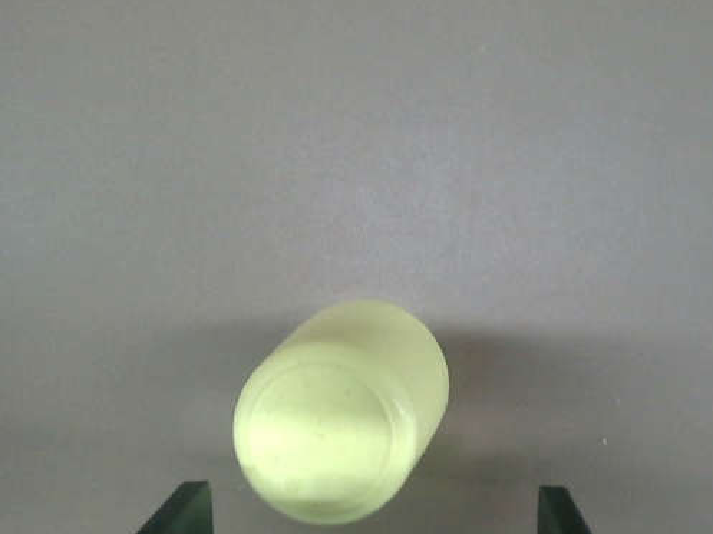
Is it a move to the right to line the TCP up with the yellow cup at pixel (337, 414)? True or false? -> False
